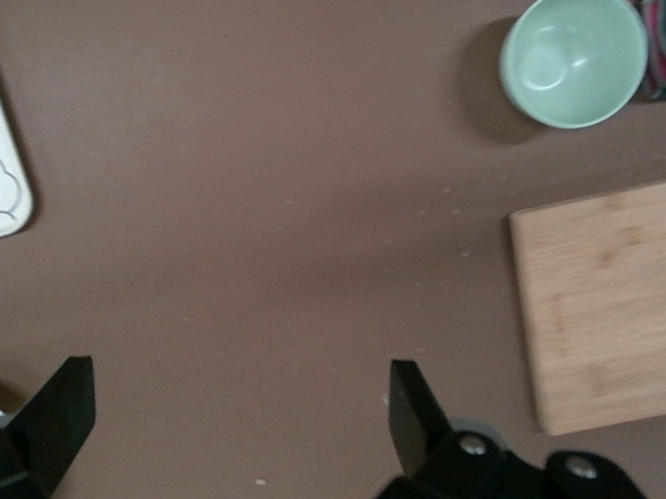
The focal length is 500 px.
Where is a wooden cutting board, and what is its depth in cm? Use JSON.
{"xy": [604, 261], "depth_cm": 49.0}
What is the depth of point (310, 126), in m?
0.490
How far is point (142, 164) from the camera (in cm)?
49.5
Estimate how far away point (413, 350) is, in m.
0.516
